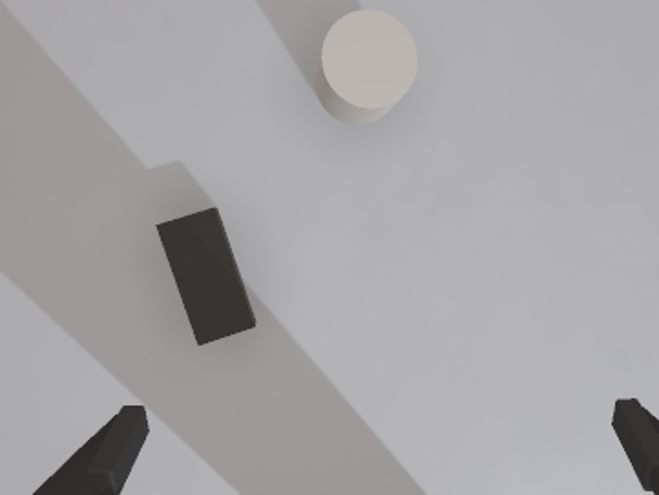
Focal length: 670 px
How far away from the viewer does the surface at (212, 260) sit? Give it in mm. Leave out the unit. 431
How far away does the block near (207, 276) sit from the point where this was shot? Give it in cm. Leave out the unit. 43.1
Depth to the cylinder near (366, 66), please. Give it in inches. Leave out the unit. 15.5
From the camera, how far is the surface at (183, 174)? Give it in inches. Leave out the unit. 17.8
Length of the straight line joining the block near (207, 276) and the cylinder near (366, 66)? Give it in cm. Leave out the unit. 16.4
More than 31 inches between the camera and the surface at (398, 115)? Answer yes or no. No.
